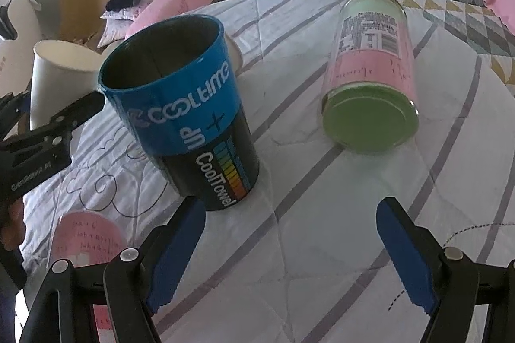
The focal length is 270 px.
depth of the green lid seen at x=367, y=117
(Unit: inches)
6.2 in.

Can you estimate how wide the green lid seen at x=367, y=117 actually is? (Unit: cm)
6.0 cm.

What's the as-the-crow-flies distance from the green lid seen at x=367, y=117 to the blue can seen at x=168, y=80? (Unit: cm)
11.4 cm.

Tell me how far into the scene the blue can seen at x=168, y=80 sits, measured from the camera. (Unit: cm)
9.2 cm.

